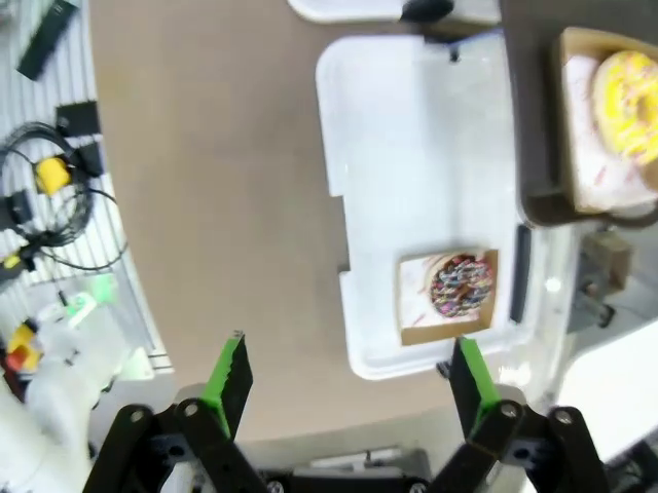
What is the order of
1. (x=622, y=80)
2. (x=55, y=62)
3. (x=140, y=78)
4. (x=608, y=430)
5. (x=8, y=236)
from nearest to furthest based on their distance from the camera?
(x=622, y=80), (x=140, y=78), (x=55, y=62), (x=8, y=236), (x=608, y=430)

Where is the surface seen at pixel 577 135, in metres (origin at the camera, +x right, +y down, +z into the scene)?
(0.170, -0.082, 0.206)

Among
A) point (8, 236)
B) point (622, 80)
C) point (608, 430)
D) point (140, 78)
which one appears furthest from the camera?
point (608, 430)

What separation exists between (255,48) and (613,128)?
0.367 m

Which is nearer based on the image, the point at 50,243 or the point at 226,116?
the point at 226,116

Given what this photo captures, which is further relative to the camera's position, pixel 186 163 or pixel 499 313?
pixel 499 313

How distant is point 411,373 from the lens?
52.2 centimetres

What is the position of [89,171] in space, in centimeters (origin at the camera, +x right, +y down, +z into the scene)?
(-39.5, -13.8, 51.7)

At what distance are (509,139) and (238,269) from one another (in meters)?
0.396

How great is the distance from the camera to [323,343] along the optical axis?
20.49 inches

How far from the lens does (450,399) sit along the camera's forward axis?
0.591m

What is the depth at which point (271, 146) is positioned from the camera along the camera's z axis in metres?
0.419

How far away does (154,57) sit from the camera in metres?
0.363

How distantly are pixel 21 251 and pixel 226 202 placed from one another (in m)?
0.453

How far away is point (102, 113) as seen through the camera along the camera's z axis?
1.239ft

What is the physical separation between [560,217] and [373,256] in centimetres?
26.5

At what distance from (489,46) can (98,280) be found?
725mm

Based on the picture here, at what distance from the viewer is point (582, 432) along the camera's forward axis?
7.6 cm

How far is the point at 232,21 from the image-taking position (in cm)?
36.0

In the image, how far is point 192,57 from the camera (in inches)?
14.58

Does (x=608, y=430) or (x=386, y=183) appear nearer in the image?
(x=386, y=183)

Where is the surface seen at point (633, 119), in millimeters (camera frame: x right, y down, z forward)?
(225, -100, 195)

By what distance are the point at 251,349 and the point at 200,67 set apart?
0.380 m
